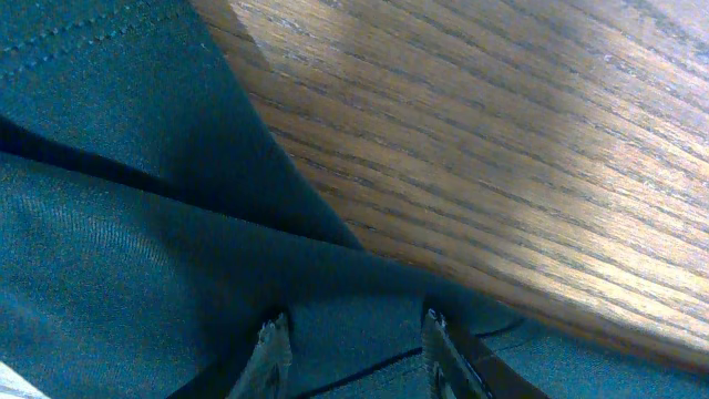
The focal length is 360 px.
Relative to the point at (x=499, y=364), how far back does the point at (x=455, y=268) sit (centimeters)? Roughly is fine.
4 cm
How far does the point at (x=453, y=298) lie from the point of view of this shot (centimeters)? Roughly is fine.
10 cm
Estimate the distance between the camera and the point at (x=196, y=204). Report lengths in centimeters. Roughly is fine.
9 cm
